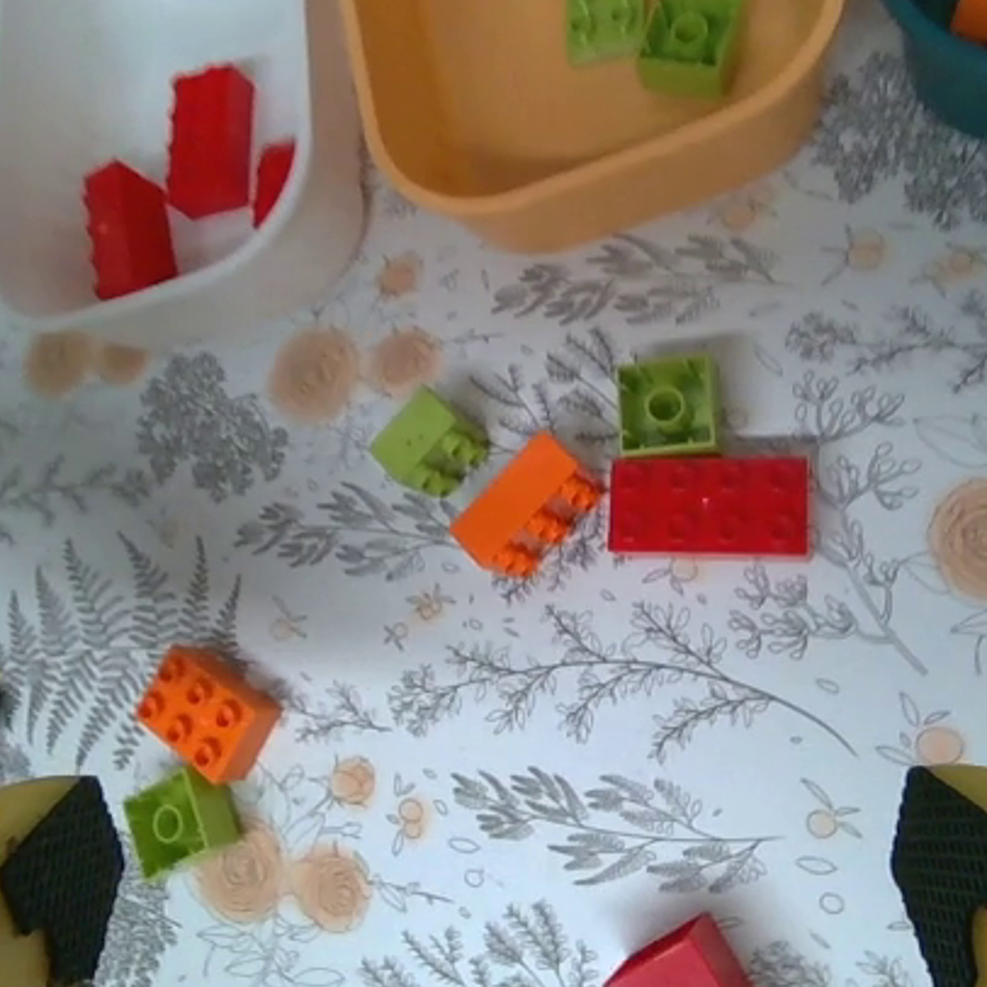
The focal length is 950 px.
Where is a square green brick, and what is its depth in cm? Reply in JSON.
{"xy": [667, 402], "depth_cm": 32.3}
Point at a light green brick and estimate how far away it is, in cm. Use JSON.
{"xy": [433, 438], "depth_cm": 33.3}
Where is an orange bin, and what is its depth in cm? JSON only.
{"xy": [443, 42], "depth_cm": 40.3}
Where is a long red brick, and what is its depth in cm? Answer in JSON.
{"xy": [708, 502], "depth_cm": 30.6}
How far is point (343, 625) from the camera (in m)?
0.366
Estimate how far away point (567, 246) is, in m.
0.359
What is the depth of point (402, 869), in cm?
33.6
